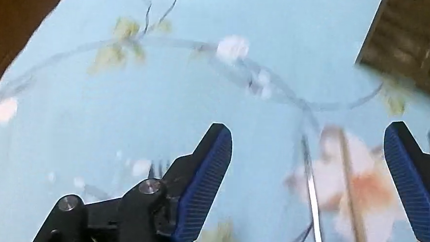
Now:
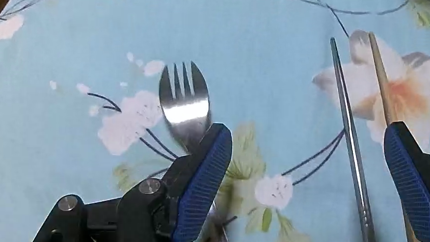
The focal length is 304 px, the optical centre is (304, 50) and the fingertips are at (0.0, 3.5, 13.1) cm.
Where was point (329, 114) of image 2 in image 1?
[297, 213]
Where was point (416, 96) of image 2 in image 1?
[380, 189]
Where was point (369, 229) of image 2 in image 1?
out of view
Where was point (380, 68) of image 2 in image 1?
[348, 164]
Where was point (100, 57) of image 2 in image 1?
[91, 152]
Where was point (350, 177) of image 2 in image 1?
out of view
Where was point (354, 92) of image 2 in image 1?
[322, 188]
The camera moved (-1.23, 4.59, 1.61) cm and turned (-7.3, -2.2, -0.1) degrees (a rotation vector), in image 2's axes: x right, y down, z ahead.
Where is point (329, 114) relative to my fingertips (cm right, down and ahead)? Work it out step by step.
Same point in image 1: (297, 213)
Lens distortion: too large to triangulate
Depth by eye ≈ 18.1 cm
Right of the camera = (x - centre x) · depth / focal length = (329 - 304) · 18.1 / 304 = 1.5 cm
Down from the camera = (y - centre y) · depth / focal length = (114 - 50) · 18.1 / 304 = 3.8 cm
Offset = (right, down, depth) - fingertips = (1.5, 3.8, 18.1) - (0.0, 3.5, 13.1) = (1.5, 0.3, 5.0) cm
Between the fingers? no
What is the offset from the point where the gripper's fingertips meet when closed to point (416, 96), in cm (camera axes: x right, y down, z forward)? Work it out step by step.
Same point in image 1: (380, 189)
Lens distortion: too large to triangulate
Depth by eye ≈ 20.4 cm
Right of the camera ≈ 7.9 cm
Down from the camera ≈ 3.3 cm
Offset = (right, down, depth) - fingertips = (7.9, 3.3, 20.4) - (0.0, 3.5, 13.1) = (7.9, -0.2, 7.3) cm
Between the fingers? no
